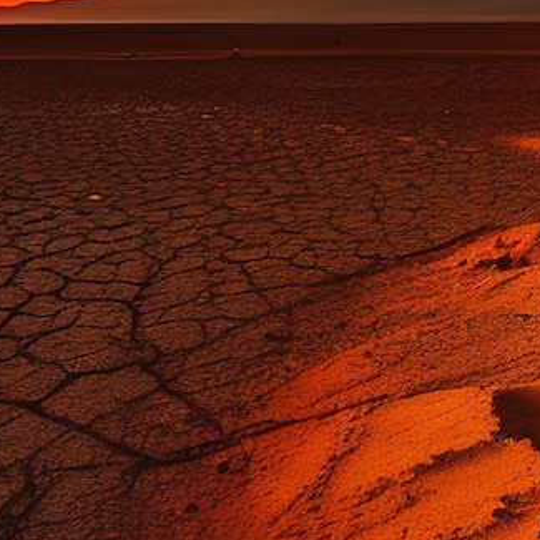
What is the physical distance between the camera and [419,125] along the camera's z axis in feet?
23.2

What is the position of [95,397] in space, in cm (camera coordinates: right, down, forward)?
(-60, 43, 236)

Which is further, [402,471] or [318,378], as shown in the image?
[318,378]

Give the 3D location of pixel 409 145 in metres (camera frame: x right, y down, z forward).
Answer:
(1.32, -1.18, 6.07)

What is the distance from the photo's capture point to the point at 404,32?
31.8m

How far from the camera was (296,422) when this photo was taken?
2156mm

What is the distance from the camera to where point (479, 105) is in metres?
8.44

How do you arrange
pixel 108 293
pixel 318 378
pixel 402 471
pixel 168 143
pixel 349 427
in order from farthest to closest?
pixel 168 143, pixel 108 293, pixel 318 378, pixel 349 427, pixel 402 471

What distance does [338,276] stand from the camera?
3295 millimetres

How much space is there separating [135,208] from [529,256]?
252 centimetres

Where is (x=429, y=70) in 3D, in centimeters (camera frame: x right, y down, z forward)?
(332, -414, 1318)

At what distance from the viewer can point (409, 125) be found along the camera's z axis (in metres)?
7.10

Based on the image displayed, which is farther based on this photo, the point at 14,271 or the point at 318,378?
the point at 14,271

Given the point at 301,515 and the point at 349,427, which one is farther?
the point at 349,427

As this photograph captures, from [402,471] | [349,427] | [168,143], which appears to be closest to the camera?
[402,471]

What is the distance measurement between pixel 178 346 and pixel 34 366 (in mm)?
539

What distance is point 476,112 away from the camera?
792 centimetres

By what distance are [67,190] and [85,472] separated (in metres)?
3.18

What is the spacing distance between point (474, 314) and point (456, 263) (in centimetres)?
66

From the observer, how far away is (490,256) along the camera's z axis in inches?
126

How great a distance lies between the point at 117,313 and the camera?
117 inches

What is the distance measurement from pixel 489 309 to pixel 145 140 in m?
4.66

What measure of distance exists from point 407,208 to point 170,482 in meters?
2.77
